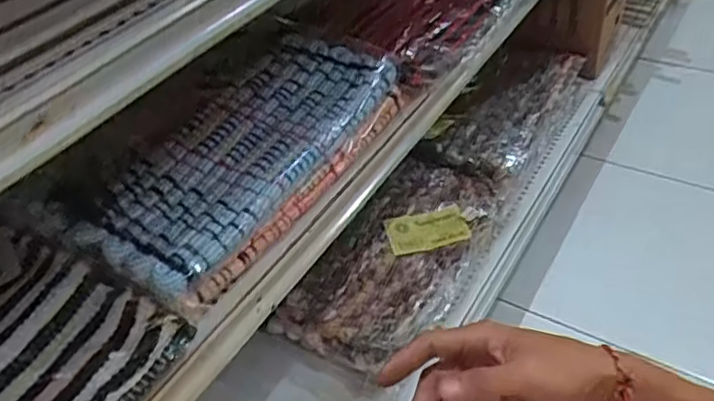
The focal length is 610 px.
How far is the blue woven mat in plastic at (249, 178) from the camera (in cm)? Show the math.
Edges: (112, 264), (367, 54)
Physical size: about 31.6 cm
Size in pixels = sqrt((367 - 112)^2 + (264 - 54)^2) = 330 px
Distance = focal length * physical size / size in pixels = 610 * 31.6 / 330 = 58.4 cm
